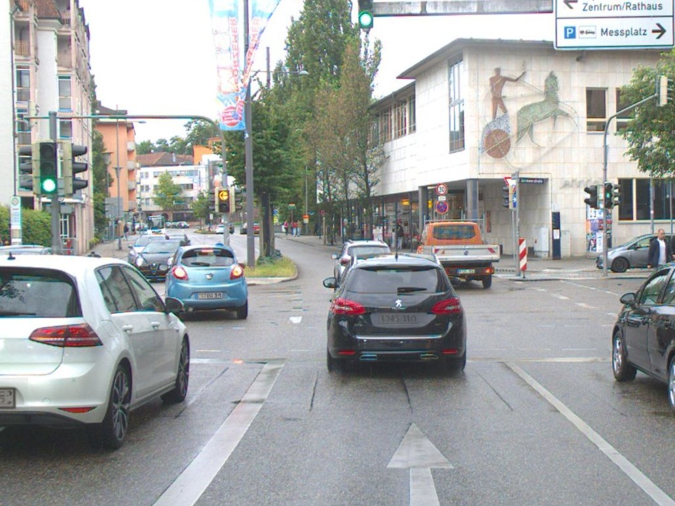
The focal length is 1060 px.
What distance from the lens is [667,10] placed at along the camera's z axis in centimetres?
1775

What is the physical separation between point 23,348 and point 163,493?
158 cm

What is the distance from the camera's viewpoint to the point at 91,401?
7.99 m

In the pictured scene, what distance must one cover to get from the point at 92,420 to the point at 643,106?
31.2m

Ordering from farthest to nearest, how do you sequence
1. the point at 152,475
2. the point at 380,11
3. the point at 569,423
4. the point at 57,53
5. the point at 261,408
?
the point at 57,53
the point at 380,11
the point at 261,408
the point at 569,423
the point at 152,475

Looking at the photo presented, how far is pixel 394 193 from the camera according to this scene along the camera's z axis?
7338cm

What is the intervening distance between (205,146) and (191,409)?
34.1 metres

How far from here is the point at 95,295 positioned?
8.37 metres

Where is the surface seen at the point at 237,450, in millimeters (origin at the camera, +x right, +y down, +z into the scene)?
(-768, 1472, 8399)

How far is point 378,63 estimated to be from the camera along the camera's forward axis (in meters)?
74.6

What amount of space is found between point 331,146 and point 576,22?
192 ft

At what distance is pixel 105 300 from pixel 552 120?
44.1m

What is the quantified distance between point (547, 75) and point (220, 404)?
42150 millimetres

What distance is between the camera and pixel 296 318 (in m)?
22.6

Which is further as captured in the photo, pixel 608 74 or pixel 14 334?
pixel 608 74

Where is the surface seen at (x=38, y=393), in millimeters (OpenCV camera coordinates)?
(-2110, 955, 7795)

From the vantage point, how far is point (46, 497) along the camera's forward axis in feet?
25.5

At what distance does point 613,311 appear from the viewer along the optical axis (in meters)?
23.0

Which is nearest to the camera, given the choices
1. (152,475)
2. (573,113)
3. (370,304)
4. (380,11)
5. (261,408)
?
(152,475)

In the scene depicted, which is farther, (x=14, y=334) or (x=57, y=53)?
(x=57, y=53)

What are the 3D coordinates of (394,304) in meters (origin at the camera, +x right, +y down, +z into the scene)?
(0.67, 0.57, 12.48)

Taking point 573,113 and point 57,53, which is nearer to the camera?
point 573,113

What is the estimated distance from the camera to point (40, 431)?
26.0ft
